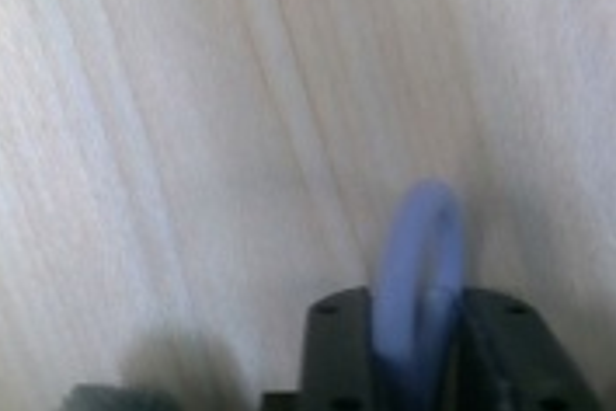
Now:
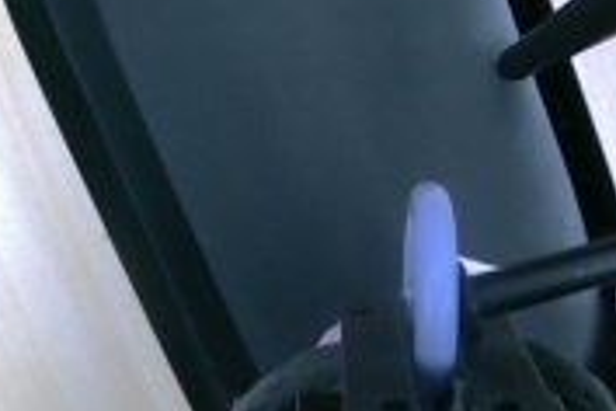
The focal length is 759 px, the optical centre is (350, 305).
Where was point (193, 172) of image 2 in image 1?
out of view
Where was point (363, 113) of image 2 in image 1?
out of view
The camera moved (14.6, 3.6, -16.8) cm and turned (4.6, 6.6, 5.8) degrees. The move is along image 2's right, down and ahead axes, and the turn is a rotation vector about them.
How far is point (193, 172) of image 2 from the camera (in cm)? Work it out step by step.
In image 1: out of view, so can't triangulate
Depth by eye ≈ 26.7 cm
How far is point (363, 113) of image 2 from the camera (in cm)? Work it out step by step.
In image 1: out of view, so can't triangulate
Depth by eye ≈ 26.0 cm
